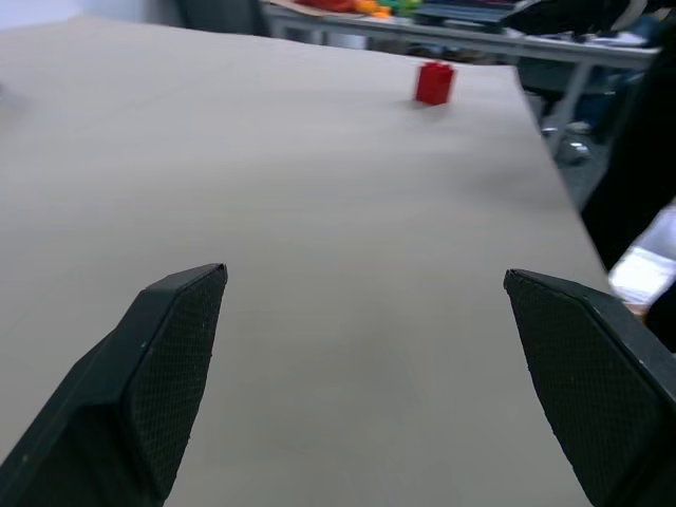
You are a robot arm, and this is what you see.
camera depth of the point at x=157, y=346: 6.4 cm
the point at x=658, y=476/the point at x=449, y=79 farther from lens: the point at x=449, y=79
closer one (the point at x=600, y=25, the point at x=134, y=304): the point at x=134, y=304
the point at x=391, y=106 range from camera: 48.1 cm
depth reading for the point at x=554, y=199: 31.5 cm
